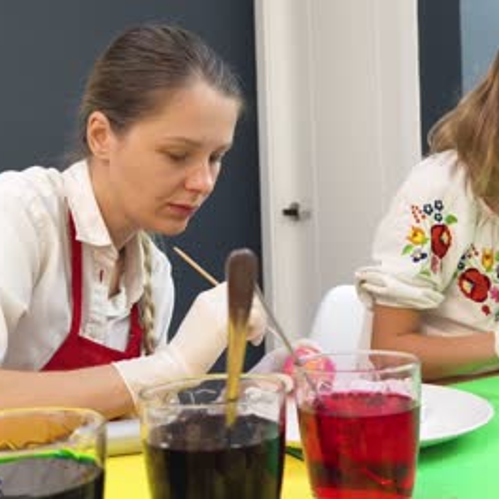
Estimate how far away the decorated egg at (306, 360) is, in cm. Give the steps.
Edges: (282, 367), (335, 366)
Real size ≈ 4.5 cm
Size in the image = √((335 − 282)² + (367 − 366)²) = 53 px
Focal length ≈ 860 px
Distance = focal length × real size / size in the image = 860 × 4.5 / 53 = 73.0 cm
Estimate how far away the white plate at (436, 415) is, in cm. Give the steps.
Edges: (286, 415), (493, 415)
Real size ≈ 23.8 cm
Size in the image = 493 − 286 = 207 px
Distance = focal length × real size / size in the image = 860 × 23.8 / 207 = 98.9 cm
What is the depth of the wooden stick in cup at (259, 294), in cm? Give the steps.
Edges: (174, 246), (301, 361)
Real size ≈ 15.5 cm
Size in the image = √((301 − 174)² + (361 − 246)²) = 171 px
Distance = focal length × real size / size in the image = 860 × 15.5 / 171 = 78.0 cm
